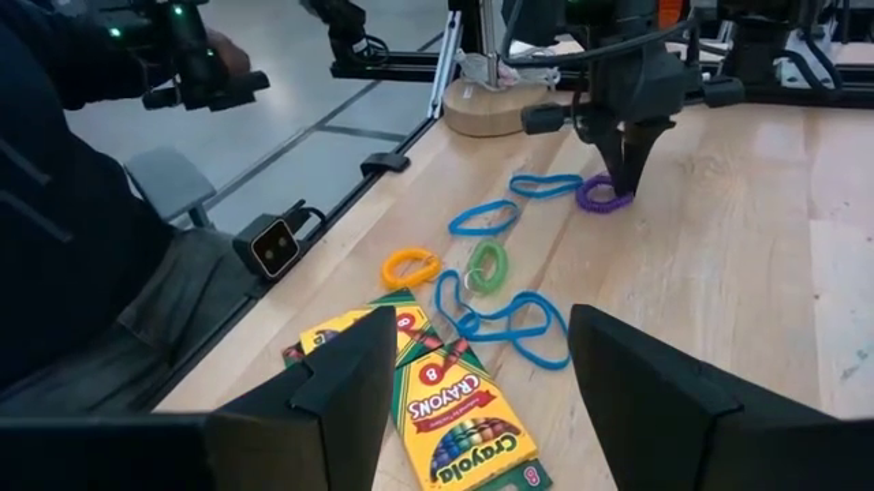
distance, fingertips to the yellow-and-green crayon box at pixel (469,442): 0.194 m
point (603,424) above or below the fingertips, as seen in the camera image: below
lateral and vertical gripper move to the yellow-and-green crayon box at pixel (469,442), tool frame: 0.008 m to the right, then 0.154 m down
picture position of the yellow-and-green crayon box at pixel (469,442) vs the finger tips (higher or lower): lower
